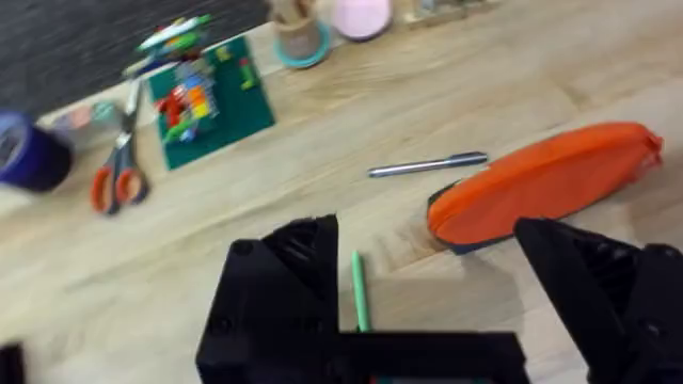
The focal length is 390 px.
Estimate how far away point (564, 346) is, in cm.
40.0
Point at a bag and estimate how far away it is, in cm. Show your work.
Position in the image: (544, 187)
Edge pixels: (428, 228), (656, 136)
Apparent span = √((656 - 428)² + (228 - 136)²) = 246 px
Actual span ≈ 23.3 cm
Depth = focal length · actual span / apparent span = 390 · 23.3 / 246 = 36.9 cm
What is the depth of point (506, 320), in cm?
41.6
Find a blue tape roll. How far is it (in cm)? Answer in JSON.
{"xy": [21, 155], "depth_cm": 49.7}
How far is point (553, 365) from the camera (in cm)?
39.7
